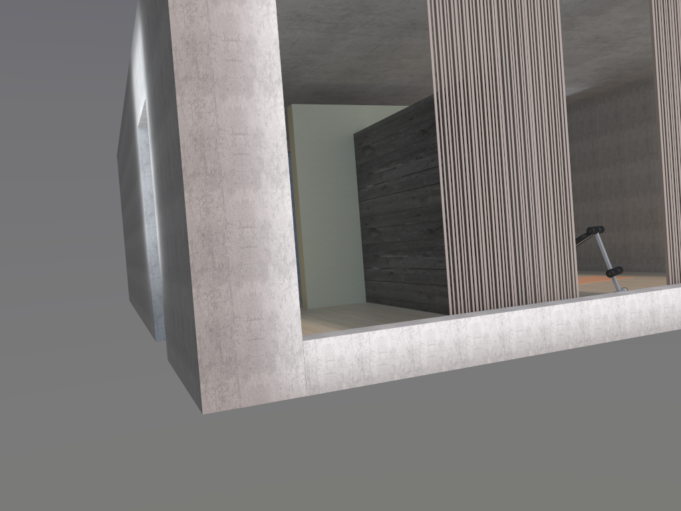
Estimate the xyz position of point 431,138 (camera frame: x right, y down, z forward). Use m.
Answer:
(0.89, -1.15, 5.77)

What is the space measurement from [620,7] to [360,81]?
3.02 metres

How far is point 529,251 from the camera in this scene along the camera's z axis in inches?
163

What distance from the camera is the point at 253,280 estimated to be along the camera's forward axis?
319 cm

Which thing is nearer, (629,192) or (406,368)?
(406,368)

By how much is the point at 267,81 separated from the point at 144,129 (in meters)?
2.98

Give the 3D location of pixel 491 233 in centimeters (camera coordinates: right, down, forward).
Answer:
(104, -15, 408)

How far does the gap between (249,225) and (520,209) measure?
200cm

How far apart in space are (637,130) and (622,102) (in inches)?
20.2

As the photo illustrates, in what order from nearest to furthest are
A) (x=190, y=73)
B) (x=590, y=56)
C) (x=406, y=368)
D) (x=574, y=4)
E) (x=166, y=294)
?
(x=190, y=73) < (x=406, y=368) < (x=166, y=294) < (x=574, y=4) < (x=590, y=56)

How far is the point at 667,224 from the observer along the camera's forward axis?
183 inches

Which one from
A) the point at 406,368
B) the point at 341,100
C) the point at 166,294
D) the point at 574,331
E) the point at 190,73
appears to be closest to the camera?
the point at 190,73

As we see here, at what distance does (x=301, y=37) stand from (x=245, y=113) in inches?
110

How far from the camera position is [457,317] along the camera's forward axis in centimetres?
376

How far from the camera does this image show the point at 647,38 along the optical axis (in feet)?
21.3

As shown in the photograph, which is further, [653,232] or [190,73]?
[653,232]

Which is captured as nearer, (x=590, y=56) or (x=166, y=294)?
(x=166, y=294)

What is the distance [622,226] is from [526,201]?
224 inches

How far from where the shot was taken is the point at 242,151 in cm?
317

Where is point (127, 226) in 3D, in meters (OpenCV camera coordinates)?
(-3.52, -0.48, 9.73)

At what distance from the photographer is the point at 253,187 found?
3.19 metres

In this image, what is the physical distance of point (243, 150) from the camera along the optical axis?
3172 millimetres

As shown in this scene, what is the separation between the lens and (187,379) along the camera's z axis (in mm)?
3571
